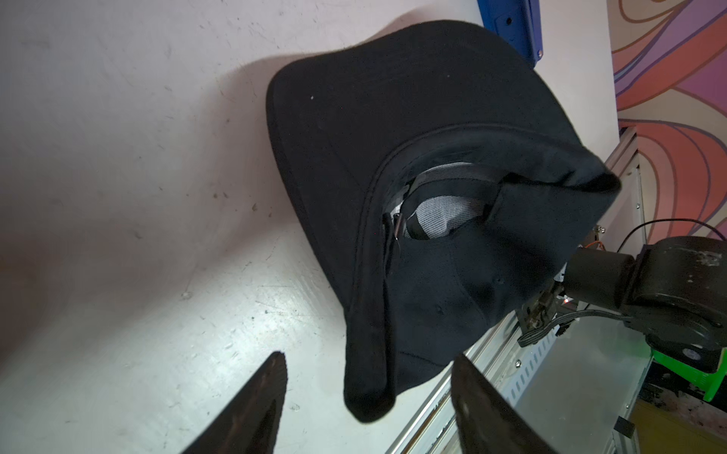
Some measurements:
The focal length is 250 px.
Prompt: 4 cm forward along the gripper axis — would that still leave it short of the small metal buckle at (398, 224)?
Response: yep

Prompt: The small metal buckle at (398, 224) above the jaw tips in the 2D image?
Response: yep

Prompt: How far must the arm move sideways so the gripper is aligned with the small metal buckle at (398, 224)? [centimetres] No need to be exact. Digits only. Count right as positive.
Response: 2

